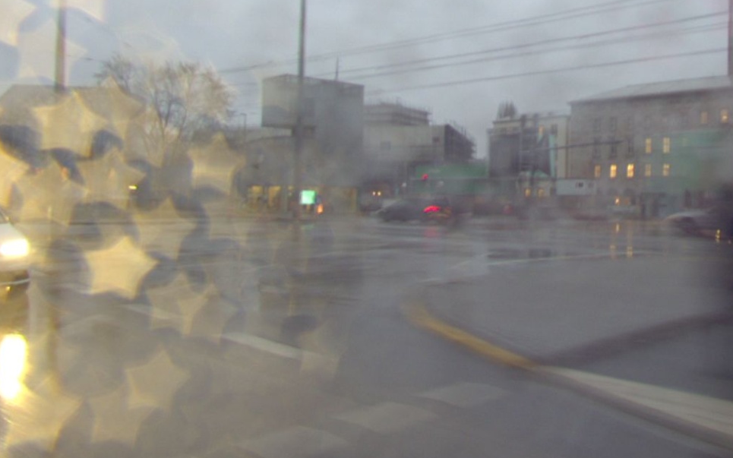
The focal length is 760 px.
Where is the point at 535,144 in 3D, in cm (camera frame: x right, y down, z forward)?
(1230, -591, 5380)

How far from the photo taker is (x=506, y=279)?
11332 mm

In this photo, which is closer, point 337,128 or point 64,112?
point 64,112

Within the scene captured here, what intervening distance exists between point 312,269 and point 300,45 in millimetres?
13002

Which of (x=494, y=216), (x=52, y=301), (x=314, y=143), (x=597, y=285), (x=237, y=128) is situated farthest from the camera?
(x=314, y=143)

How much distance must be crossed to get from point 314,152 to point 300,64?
114 ft

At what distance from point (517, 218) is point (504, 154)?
30.4 feet

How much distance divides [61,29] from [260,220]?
526 inches

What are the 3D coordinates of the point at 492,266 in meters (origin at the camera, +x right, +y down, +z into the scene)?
(2.48, 0.71, 14.78)

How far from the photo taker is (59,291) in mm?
12151

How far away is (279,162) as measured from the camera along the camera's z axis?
77840 mm

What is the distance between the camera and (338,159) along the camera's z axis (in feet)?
265

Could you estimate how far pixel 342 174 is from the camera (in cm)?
8126

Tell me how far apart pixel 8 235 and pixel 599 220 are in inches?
2215

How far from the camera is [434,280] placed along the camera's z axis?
12.4 metres

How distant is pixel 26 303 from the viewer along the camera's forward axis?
11.1 metres

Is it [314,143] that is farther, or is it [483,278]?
[314,143]

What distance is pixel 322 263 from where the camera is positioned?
40.6 meters

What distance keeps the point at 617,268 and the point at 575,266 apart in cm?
97

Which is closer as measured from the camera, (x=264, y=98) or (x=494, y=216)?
(x=494, y=216)

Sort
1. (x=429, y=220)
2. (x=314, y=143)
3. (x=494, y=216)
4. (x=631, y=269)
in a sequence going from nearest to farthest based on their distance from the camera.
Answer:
(x=631, y=269) → (x=429, y=220) → (x=494, y=216) → (x=314, y=143)

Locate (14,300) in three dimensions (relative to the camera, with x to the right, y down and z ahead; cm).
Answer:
(-475, 92, 1156)

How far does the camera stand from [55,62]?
118 feet
